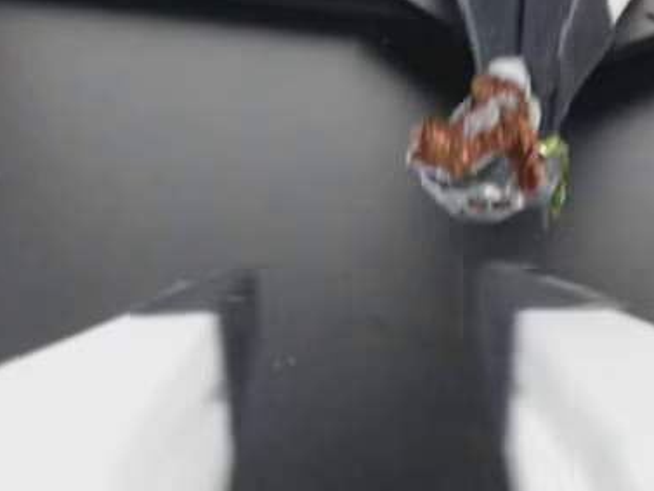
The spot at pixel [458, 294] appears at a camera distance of 0.445 m.
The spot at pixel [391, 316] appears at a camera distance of 0.435 m.
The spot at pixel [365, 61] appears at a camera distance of 0.580 m.
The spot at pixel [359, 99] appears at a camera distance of 0.552 m.
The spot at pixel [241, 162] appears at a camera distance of 0.511 m.
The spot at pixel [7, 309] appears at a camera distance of 0.435 m.
